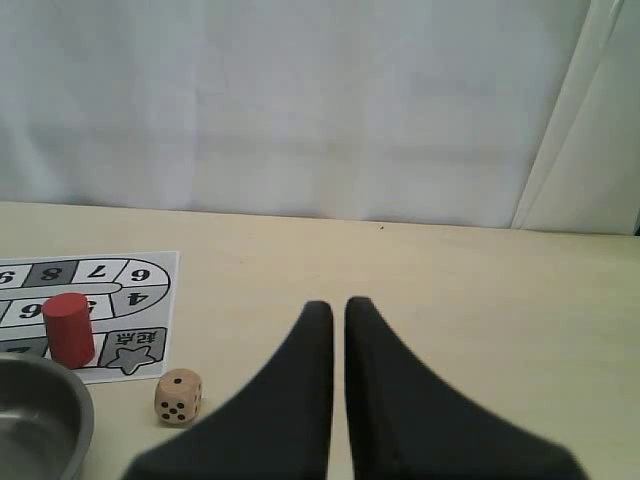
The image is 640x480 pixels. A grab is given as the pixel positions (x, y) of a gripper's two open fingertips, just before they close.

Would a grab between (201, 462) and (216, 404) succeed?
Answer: No

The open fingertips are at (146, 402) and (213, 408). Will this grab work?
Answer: Yes

